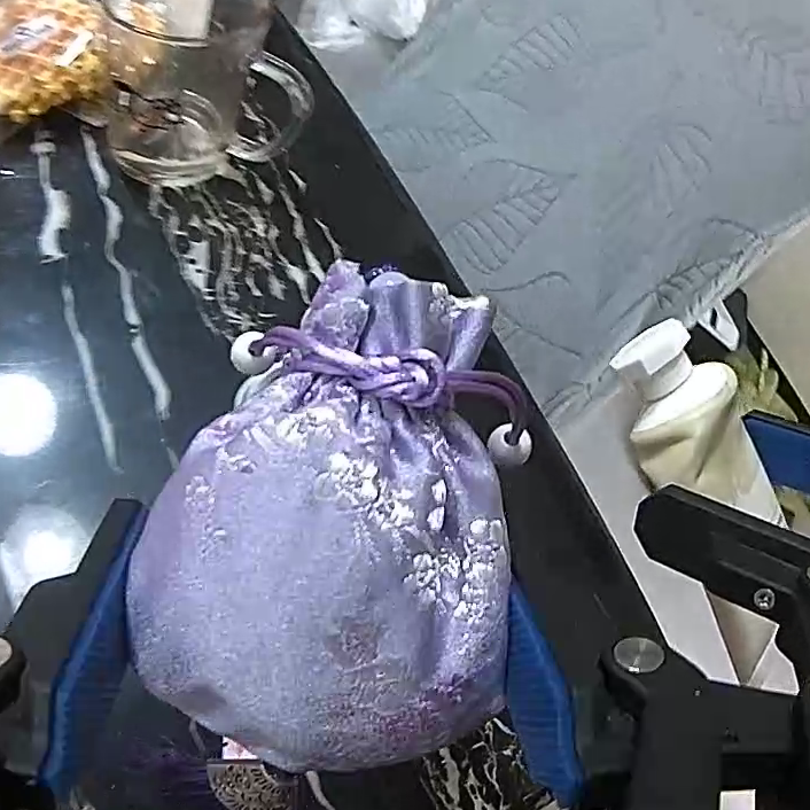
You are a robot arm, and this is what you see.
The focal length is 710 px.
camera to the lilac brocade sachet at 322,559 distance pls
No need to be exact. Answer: Approx. 9 cm.
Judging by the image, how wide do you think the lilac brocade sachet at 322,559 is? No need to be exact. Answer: Approx. 5 cm.
